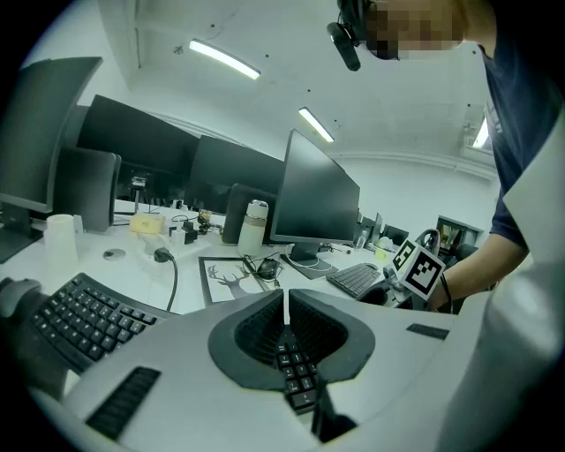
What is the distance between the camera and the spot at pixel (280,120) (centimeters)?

It's roughly 315.6 cm from the lens.

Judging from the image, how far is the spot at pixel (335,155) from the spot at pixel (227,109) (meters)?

3.266 m or so.

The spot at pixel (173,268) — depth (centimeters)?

Roughly 26.4 cm.

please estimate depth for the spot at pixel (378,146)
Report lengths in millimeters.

It's 2817 mm away.

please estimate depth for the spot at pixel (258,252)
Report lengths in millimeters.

Estimated at 486 mm.

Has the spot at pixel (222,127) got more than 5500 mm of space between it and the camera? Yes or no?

No.

